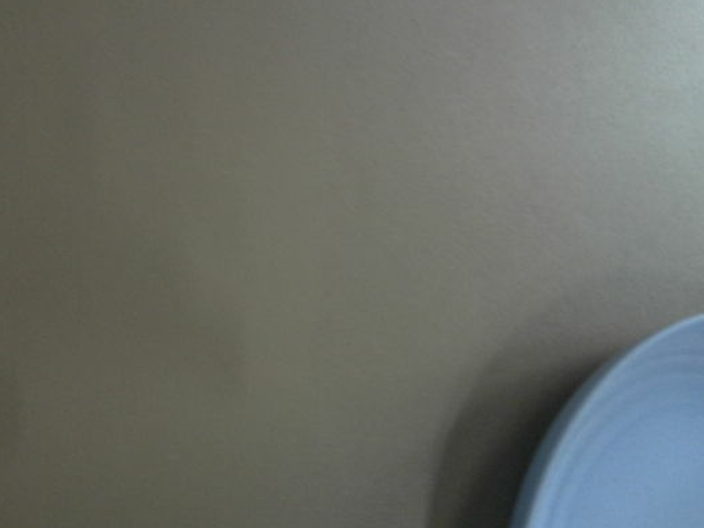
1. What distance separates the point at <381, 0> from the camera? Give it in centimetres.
The range from the camera to the point at <381, 0> is 24 cm.
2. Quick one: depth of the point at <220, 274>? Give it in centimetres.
The z-distance from the camera to the point at <220, 274> is 22 cm.
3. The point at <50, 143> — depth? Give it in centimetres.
In camera coordinates, the point at <50, 143> has a depth of 19 cm.
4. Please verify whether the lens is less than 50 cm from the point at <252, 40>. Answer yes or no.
Yes.
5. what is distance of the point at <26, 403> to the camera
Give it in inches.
The point at <26, 403> is at a depth of 8 in.
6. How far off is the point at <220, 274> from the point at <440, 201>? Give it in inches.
Measured in 3D, the distance from the point at <440, 201> to the point at <220, 274> is 4 in.
